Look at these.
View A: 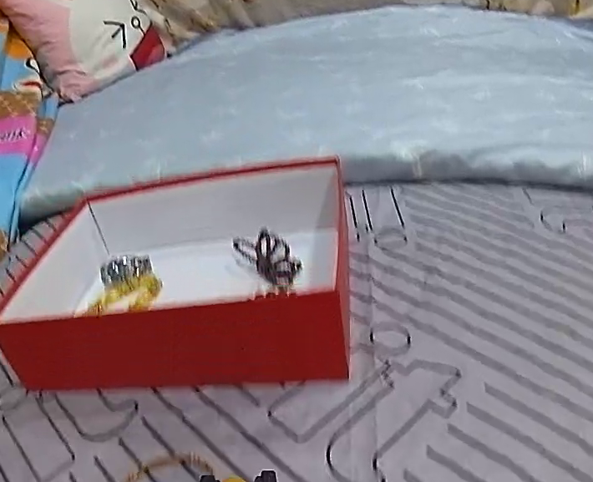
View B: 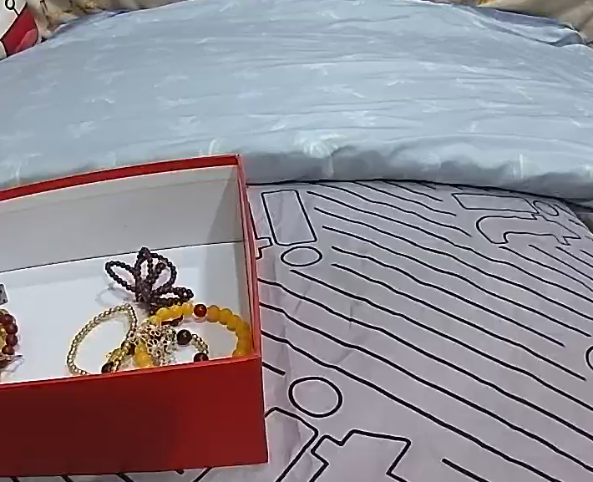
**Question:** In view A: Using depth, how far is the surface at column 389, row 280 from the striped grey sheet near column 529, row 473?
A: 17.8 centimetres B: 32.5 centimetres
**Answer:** A

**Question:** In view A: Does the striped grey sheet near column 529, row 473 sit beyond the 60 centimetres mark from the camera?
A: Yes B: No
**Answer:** B

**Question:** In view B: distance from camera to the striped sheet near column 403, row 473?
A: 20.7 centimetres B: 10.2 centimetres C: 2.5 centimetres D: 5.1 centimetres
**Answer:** A

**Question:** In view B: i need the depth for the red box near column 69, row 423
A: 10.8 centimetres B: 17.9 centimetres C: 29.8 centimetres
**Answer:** B

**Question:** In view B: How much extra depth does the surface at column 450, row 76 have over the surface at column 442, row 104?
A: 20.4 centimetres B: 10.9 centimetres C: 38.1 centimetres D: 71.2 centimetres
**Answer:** B

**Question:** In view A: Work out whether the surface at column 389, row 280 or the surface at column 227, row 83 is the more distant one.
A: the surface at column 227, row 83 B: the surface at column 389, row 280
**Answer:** A

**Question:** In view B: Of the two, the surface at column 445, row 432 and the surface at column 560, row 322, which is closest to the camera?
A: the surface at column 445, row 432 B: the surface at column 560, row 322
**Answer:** A

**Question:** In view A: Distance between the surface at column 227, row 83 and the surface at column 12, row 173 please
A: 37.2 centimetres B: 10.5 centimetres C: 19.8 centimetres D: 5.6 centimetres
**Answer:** A

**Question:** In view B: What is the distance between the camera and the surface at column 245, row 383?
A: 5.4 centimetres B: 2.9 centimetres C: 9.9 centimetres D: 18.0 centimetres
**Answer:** D

